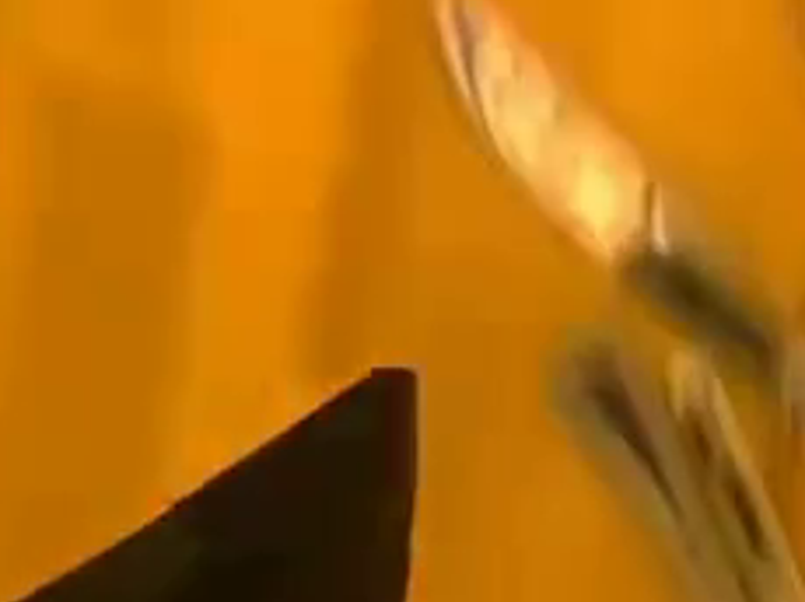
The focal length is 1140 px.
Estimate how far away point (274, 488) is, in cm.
7.8
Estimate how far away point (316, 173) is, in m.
0.258
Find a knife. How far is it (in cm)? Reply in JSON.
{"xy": [579, 169], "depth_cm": 25.0}
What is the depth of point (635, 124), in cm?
24.8
